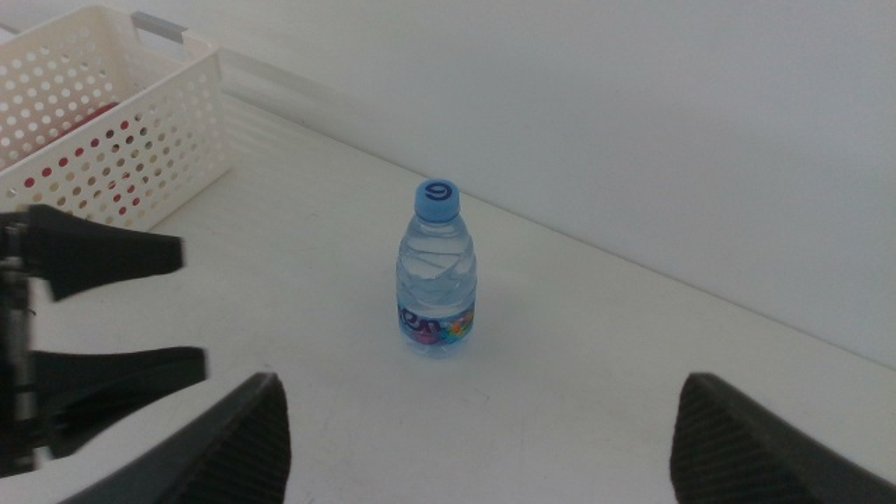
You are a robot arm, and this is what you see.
Q: lateral offset of the bottle from the end effector's fingertips. Use mm.
Left by 14 millimeters.

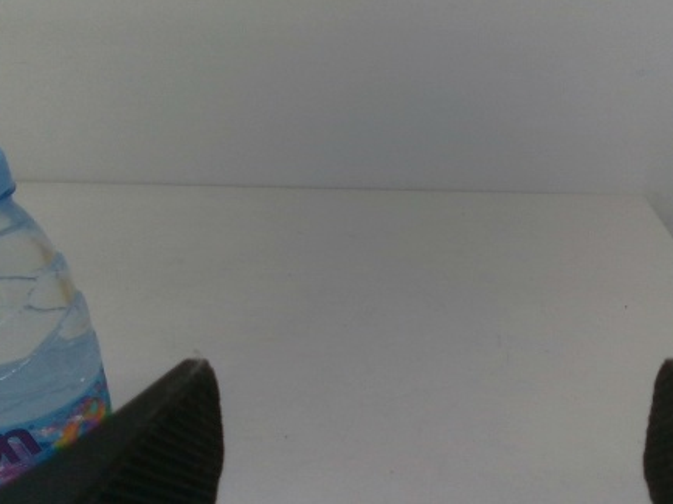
Q: lateral offset of the bottle from the end effector's fingertips. Use mm.
Left by 155 millimeters.

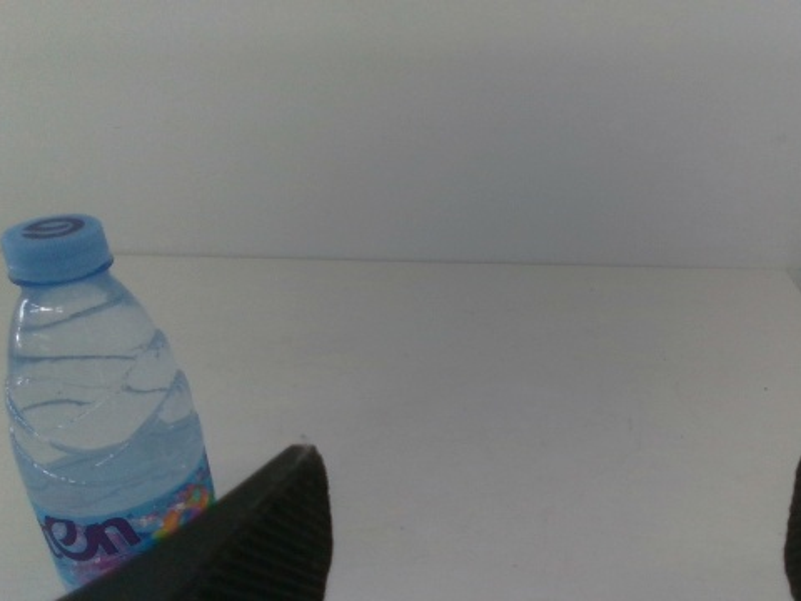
Q: lateral offset of the bottle from the end effector's fingertips. Use mm.
Left by 155 millimeters.

